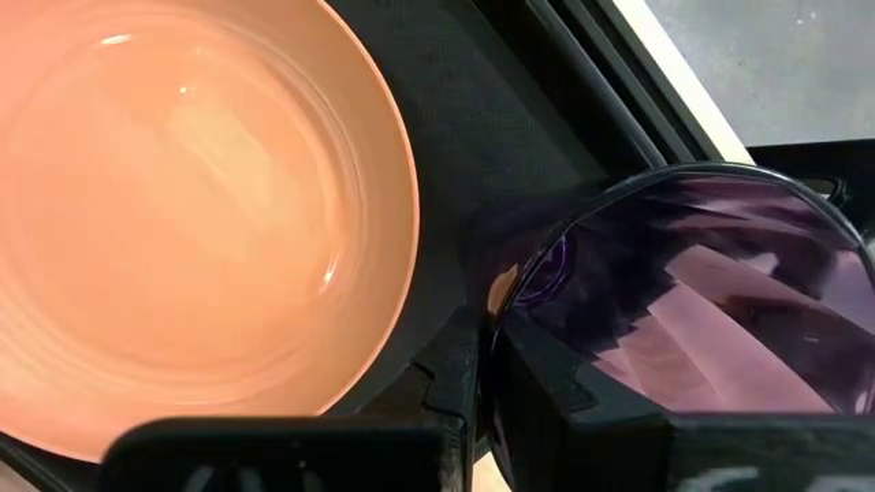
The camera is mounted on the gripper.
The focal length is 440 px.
Starting from the current fingertip position, how should the arm move in the gripper frame to reach the cup near (711, 295), in centimetres? 5.9 cm right, 0.3 cm up, 0.8 cm forward.
